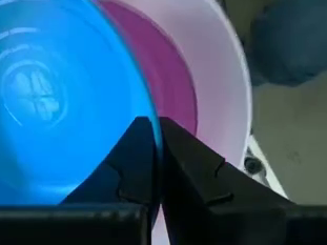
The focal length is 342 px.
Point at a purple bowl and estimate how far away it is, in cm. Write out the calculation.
Pixel: (163, 72)
Edges: (124, 5), (196, 130)
Size in the image = sqrt((196 - 124)^2 + (130 - 5)^2) = 144 px
Physical size ≈ 8.1 cm
Depth = focal length * physical size / size in the image = 342 * 8.1 / 144 = 19.2 cm
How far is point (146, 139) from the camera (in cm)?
8.6
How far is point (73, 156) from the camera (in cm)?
14.5
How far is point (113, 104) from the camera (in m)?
0.132
